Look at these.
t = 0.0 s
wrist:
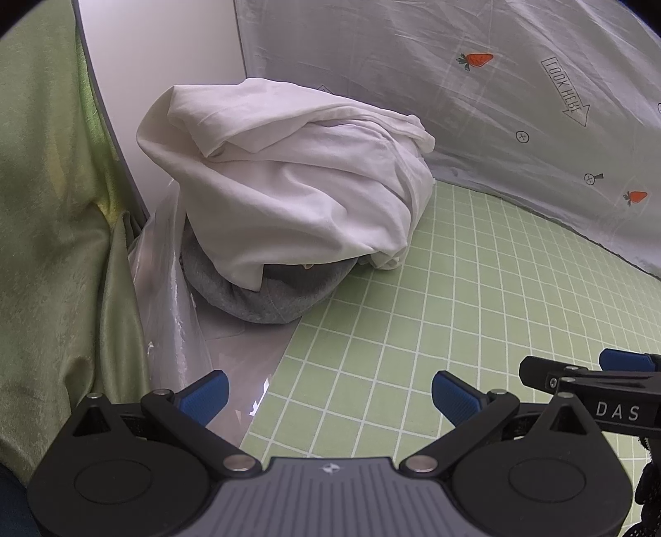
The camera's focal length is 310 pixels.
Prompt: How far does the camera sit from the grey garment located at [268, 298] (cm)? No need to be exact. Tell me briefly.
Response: Somewhere near 32 cm.

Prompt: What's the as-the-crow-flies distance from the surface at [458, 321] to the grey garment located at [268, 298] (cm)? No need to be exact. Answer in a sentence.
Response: The distance is about 21 cm.

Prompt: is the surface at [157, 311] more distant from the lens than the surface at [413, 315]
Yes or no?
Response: no

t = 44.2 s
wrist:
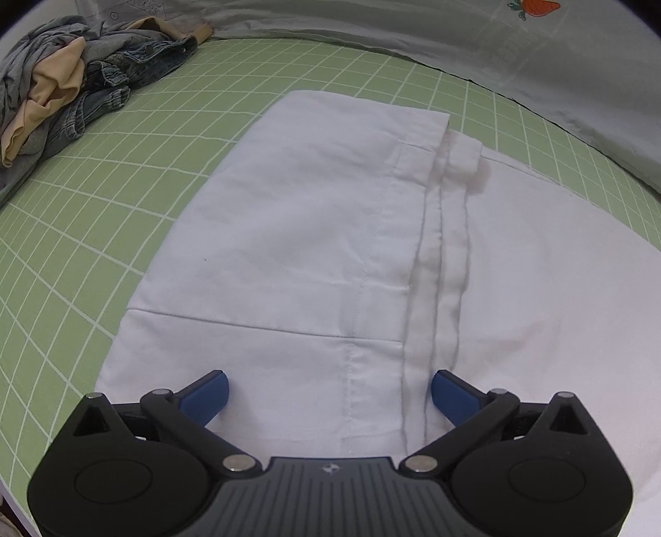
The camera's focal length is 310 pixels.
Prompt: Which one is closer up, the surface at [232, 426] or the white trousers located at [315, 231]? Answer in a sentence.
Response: The closer one is the surface at [232, 426].

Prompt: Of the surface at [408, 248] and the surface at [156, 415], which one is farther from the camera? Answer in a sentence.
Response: The surface at [408, 248] is the farther one.

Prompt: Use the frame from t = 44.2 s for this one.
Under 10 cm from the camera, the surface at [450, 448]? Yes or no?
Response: yes

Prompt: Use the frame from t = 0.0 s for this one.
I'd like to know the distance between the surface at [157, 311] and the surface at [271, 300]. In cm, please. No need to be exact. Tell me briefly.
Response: 12 cm

